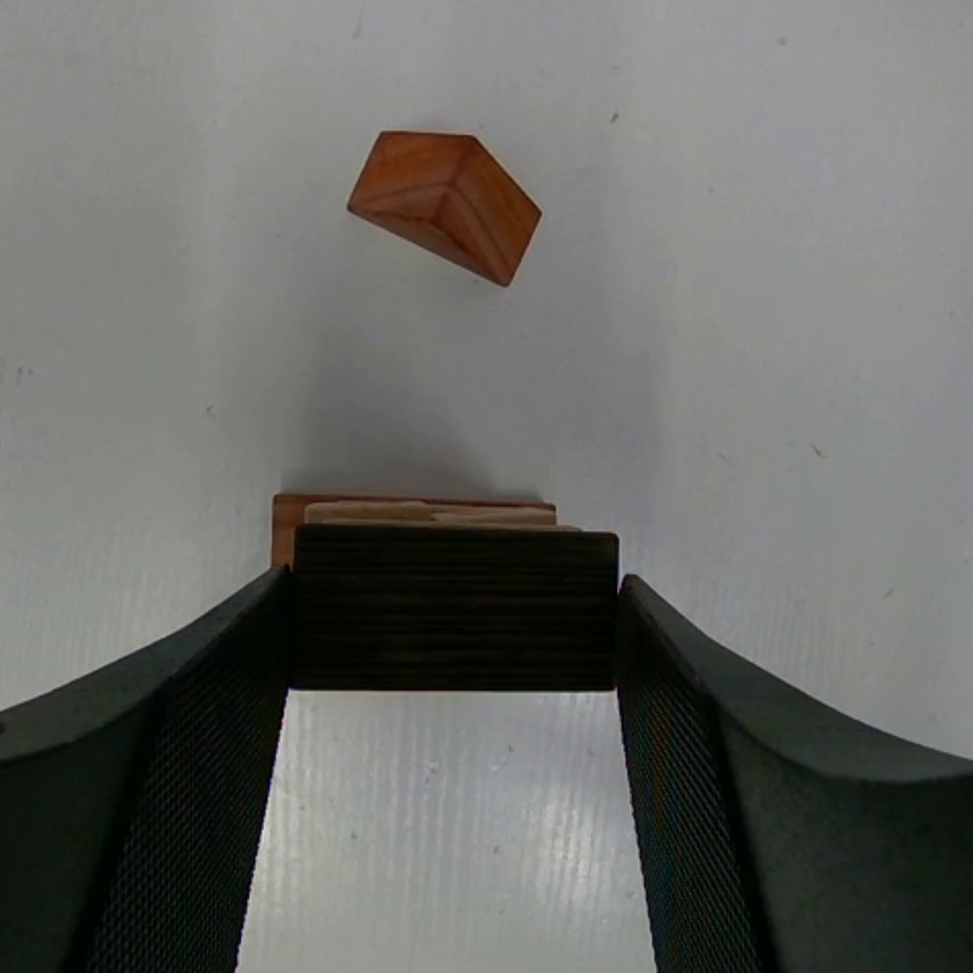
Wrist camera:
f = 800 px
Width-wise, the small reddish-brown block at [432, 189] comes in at 0.036 m.
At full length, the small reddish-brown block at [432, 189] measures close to 0.058 m.
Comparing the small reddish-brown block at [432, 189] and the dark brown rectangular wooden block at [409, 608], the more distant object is the small reddish-brown block.
